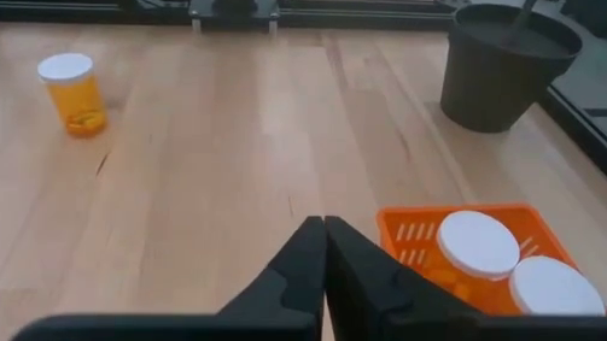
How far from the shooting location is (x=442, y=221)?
0.269m

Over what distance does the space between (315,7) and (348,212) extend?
38.2 centimetres

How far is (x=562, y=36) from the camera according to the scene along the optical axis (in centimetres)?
39.5

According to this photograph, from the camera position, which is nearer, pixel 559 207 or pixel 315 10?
pixel 559 207

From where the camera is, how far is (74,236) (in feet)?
0.924

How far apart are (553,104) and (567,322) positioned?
0.501 meters

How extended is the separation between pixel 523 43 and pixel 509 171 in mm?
126

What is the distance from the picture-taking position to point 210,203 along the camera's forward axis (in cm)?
31.8

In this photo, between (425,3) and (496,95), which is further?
(425,3)

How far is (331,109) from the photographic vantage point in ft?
1.410

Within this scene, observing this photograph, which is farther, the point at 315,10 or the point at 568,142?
the point at 315,10

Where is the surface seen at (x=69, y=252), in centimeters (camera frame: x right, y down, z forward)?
(-16.7, 5.9, 27.1)

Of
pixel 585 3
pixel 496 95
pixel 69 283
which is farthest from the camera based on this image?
pixel 585 3

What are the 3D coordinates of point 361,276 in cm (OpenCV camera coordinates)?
(1.1, 2.0, 7.2)

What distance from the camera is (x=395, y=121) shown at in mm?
424

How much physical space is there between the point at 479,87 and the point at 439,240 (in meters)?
0.215

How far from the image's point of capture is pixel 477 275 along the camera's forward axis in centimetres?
22.5

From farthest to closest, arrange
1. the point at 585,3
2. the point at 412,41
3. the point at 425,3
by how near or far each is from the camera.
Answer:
1. the point at 585,3
2. the point at 425,3
3. the point at 412,41

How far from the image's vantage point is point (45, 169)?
12.87 inches

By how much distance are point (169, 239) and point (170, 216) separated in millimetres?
23

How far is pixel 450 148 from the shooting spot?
1.307 ft

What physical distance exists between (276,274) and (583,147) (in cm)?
45.2

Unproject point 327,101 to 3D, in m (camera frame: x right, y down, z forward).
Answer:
(0.026, -0.076, 0.439)
